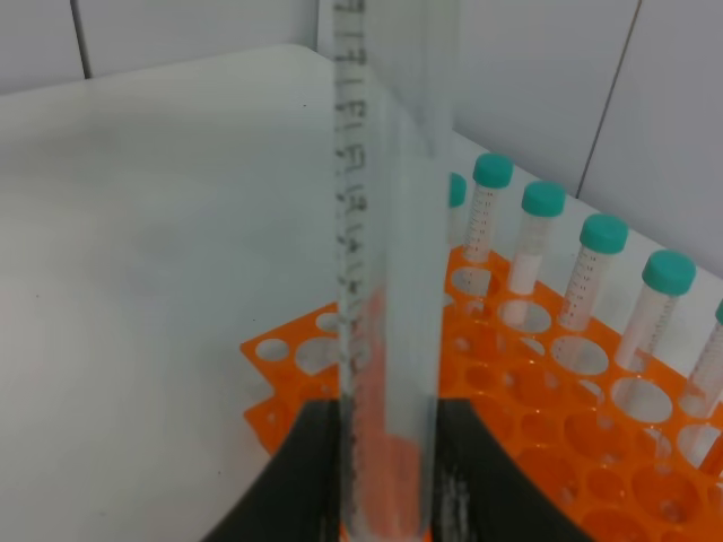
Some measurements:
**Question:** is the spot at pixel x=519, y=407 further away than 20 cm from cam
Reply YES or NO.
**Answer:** YES

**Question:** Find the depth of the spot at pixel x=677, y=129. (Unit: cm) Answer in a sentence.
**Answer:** The camera is separated from the spot at pixel x=677, y=129 by 50.5 cm.

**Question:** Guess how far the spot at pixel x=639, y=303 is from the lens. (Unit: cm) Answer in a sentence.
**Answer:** The camera is separated from the spot at pixel x=639, y=303 by 32.2 cm.

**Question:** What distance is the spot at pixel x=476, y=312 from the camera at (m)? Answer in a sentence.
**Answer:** The depth of the spot at pixel x=476, y=312 is 0.386 m.

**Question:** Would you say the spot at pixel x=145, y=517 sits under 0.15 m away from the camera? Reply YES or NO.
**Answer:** NO

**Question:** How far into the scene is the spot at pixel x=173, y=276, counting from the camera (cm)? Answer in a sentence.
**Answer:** The spot at pixel x=173, y=276 sits 45.3 cm from the camera.

